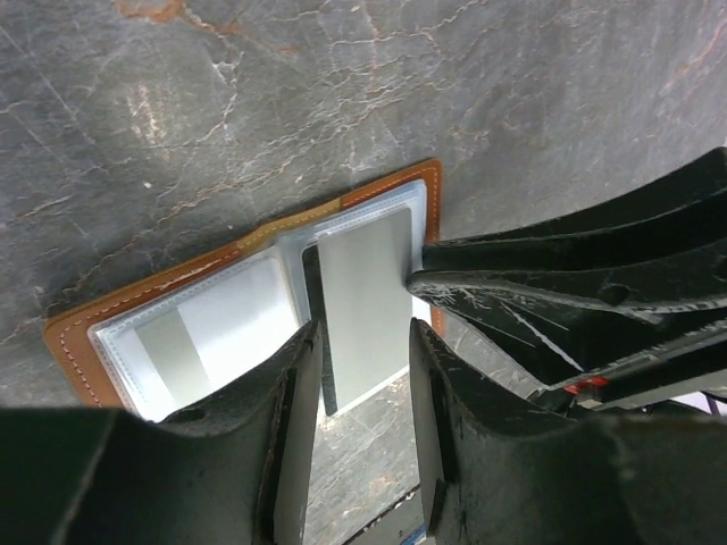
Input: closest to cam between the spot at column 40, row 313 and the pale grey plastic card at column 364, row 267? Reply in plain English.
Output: In the comparison between the spot at column 40, row 313 and the pale grey plastic card at column 364, row 267, the closer to the camera is the spot at column 40, row 313.
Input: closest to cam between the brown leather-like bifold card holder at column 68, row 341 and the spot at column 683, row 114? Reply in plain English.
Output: In the comparison between the brown leather-like bifold card holder at column 68, row 341 and the spot at column 683, row 114, the closer to the camera is the brown leather-like bifold card holder at column 68, row 341.
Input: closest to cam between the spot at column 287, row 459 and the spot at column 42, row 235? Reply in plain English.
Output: In the comparison between the spot at column 287, row 459 and the spot at column 42, row 235, the closer to the camera is the spot at column 287, row 459.
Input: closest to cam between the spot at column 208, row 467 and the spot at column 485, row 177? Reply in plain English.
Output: In the comparison between the spot at column 208, row 467 and the spot at column 485, row 177, the closer to the camera is the spot at column 208, row 467.
